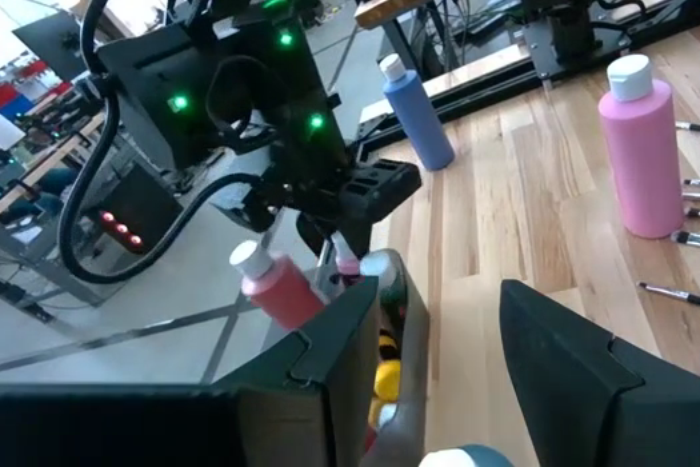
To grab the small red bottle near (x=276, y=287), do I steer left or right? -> The small red bottle near (x=276, y=287)? left.
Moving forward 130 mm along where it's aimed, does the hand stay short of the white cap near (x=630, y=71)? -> Yes
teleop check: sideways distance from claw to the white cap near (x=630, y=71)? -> About 148 mm to the right, I think.
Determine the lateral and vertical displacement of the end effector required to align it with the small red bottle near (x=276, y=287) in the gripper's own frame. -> Go 112 mm to the left and 106 mm down.
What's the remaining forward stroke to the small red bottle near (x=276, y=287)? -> 214 mm in the pointing direction.
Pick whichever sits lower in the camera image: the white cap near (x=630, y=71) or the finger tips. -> In the camera image, the finger tips appear lower than the white cap near (x=630, y=71).
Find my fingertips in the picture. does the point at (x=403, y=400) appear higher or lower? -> In the picture, the point at (x=403, y=400) appears lower than the fingertips.
